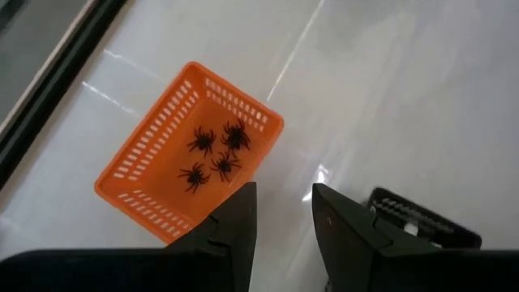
Horizontally, the orange tray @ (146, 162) is offset from the gripper to the left.
